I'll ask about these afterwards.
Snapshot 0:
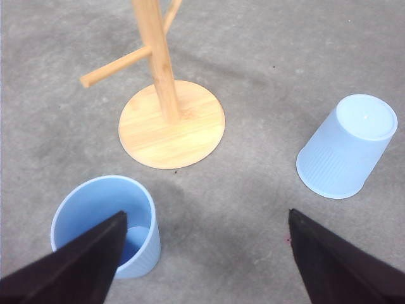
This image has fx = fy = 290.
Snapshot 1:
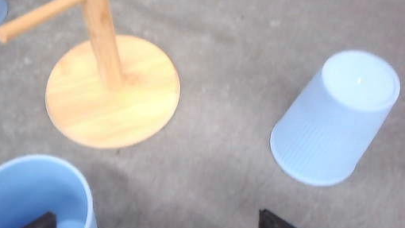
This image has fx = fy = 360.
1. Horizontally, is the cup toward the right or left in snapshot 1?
right
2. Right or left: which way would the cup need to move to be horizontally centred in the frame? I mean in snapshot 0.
left
